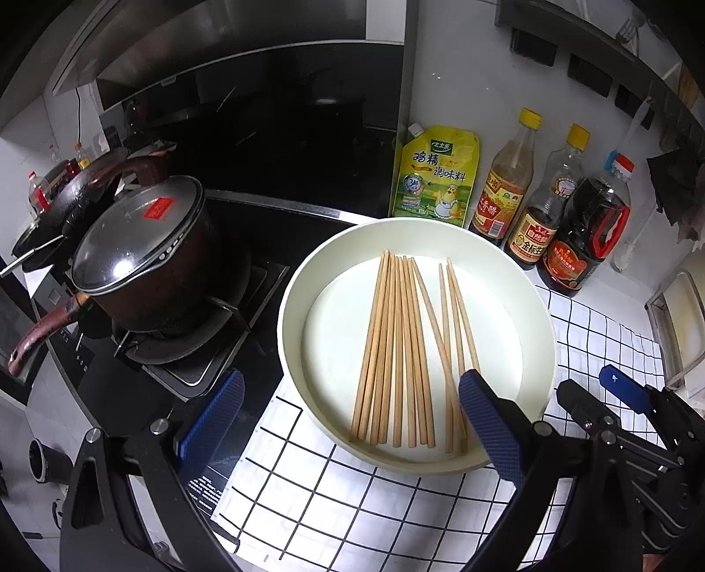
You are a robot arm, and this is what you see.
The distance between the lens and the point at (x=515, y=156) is 0.285 metres.
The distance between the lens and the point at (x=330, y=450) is 0.239 metres.
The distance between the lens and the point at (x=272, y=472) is 0.221 metres.
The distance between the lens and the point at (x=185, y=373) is 0.277 metres.
